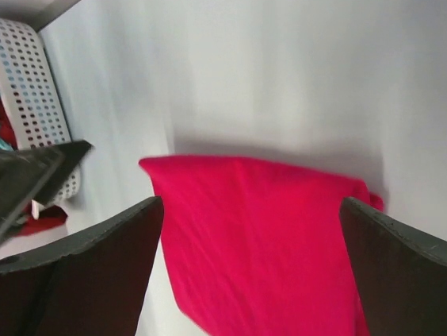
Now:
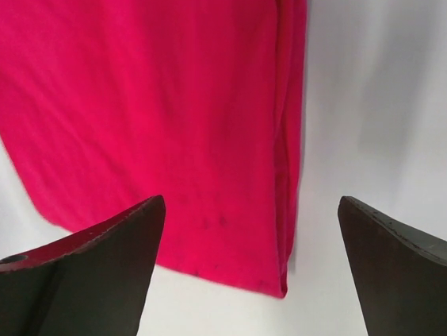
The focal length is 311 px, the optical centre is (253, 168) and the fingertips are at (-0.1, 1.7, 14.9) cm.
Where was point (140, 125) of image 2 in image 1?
[259, 274]
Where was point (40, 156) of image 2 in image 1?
[187, 274]
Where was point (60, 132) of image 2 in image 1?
[203, 263]
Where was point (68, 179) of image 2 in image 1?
[204, 293]
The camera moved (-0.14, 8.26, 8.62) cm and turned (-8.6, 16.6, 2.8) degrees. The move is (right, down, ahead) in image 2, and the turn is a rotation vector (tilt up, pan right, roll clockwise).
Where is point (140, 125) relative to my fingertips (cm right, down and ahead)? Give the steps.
In image 1: (259, 274)
Lens distortion: small
Corrected for the turn = (259, 274) rotated by (8.6, -16.6, -2.8) degrees = (172, 228)
Disparity in y = 228 − 125 = 103 px
Pixels from centre = 228 − 168 = 60 px
Depth = (focal length × move down − pixels from centre × move ahead) ÷ disparity = (311 × 8.26 − 60 × 8.62) ÷ 103 = (2568.86 − 517.2) ÷ 103 = 2051.66 ÷ 103 = 19.9 cm
Right of the camera = (x − centre x) × depth ÷ focal length = (140 − 253) × 19.9 ÷ 311 = -7.2 cm
Down from the camera = (y − centre y) × depth ÷ focal length = (125 − 168) × 19.9 ÷ 311 = -2.8 cm
Offset = (right, down, depth) − fingertips = (-7.2, -2.8, 19.9) − (-0.1, 1.7, 14.9) = (-7.1, -4.5, 5.0) cm
Would the fingertips close on that exact spot? no
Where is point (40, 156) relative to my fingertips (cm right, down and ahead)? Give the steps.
In image 1: (187, 274)
Lens distortion: small
Corrected for the turn = (187, 274) rotated by (8.6, -16.6, -2.8) degrees = (93, 238)
Disparity in y = 238 − 156 = 82 px
Pixels from centre = 238 − 168 = 70 px
Depth = (focal length × move down − pixels from centre × move ahead) ÷ disparity = (311 × 8.26 − 70 × 8.62) ÷ 82 = (2568.86 − 603.4) ÷ 82 = 1965.46 ÷ 82 = 24.0 cm
Right of the camera ≈ -16.6 cm
Down from the camera ≈ -0.9 cm
Offset = (right, down, depth) − fingertips = (-16.6, -0.9, 24.0) − (-0.1, 1.7, 14.9) = (-16.5, -2.6, 9.1) cm
Would the fingertips close on that exact spot? no
